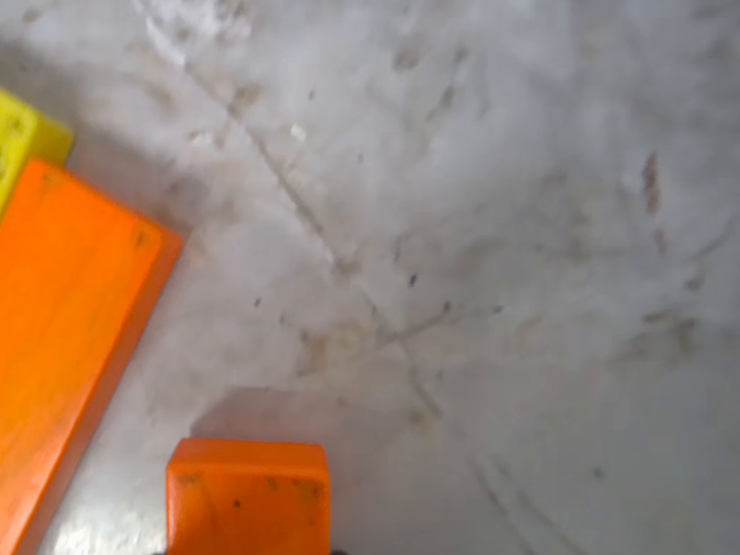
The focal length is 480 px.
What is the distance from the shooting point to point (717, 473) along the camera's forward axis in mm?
103

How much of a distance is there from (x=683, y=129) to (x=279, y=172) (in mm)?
70

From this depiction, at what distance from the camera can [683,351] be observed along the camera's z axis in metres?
0.101

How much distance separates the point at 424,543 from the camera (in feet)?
0.319

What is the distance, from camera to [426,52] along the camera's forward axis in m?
0.095

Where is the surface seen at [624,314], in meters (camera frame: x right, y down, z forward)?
(0.043, 0.007, 0.100)

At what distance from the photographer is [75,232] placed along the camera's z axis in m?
0.075

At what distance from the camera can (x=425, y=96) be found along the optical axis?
3.76 inches

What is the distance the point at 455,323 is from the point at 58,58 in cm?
9.2

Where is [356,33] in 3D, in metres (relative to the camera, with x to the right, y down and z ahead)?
(-0.004, -0.042, 0.094)

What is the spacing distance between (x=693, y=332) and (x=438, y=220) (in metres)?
0.048

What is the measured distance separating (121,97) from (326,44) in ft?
0.134

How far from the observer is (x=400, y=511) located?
0.317 ft

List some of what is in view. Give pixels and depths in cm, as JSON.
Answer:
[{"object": "separate orange block", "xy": [244, 519], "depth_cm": 8.0}]

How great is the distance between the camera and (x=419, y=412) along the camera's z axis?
0.317ft
